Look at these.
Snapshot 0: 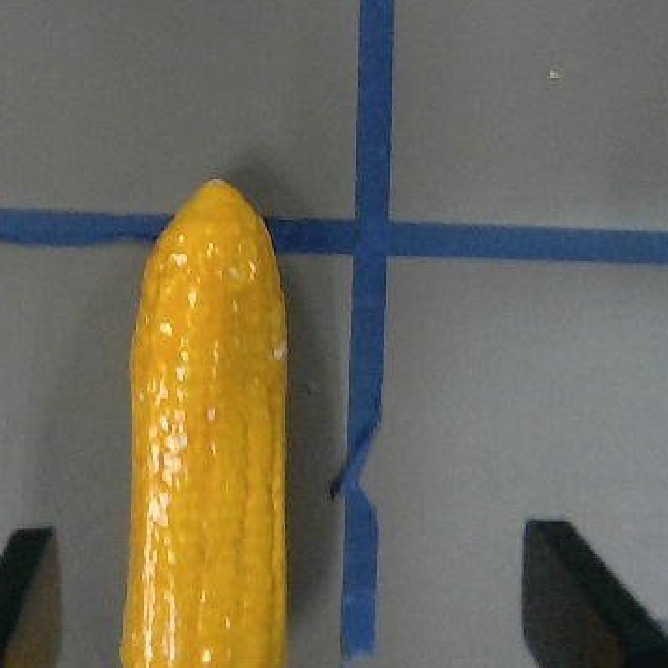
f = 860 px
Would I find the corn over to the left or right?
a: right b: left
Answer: b
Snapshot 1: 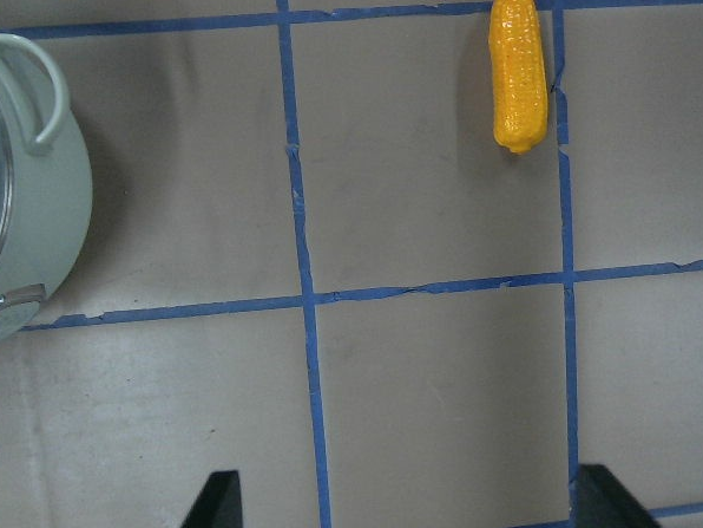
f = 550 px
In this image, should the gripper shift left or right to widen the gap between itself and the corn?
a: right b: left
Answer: b
